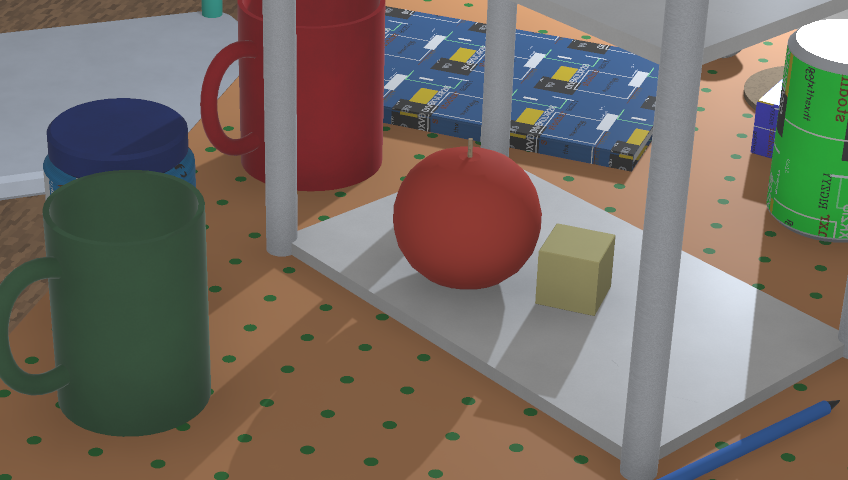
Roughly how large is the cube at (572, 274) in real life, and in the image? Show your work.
Physical size ≈ 4.4 cm
Endpoints: (566, 309), (582, 228)
Size in pixels = √((582 − 566)² + (309 − 228)²) = 83 px
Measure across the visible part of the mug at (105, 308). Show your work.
Physical size ≈ 12.4 cm
Endpoints: (105, 172), (105, 434)
Size in pixels = 434 − 172 = 262 px
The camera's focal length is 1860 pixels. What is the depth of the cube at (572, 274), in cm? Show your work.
Distance from the camera = focal length × physical size ÷ size in pixels = 1860 × 4.4 ÷ 83 = 98.6 cm
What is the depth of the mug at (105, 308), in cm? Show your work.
Distance from the camera = focal length × physical size ÷ size in pixels = 1860 × 12.4 ÷ 262 = 88.0 cm
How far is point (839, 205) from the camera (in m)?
1.045
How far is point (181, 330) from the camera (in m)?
0.862
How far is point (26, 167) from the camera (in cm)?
211.1
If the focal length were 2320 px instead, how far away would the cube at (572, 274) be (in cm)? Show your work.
Distance from the camera = focal length × physical size ÷ size in pixels = 2320 × 4.4 ÷ 83 = 123.0 cm
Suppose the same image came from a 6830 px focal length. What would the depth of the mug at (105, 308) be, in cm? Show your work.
Distance from the camera = focal length × physical size ÷ size in pixels = 6830 × 12.4 ÷ 262 = 323.3 cm
